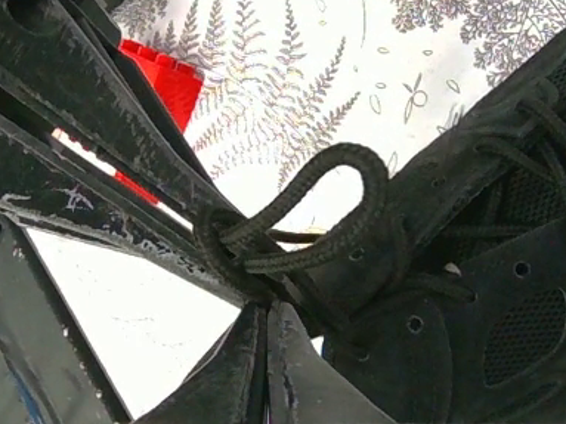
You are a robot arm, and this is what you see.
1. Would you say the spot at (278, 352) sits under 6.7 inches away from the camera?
yes
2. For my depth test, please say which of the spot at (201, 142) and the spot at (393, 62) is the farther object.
spot at (201, 142)
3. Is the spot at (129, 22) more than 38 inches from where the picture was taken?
no
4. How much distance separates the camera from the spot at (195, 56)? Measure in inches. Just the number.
13.9
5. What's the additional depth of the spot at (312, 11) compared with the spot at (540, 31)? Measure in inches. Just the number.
2.5
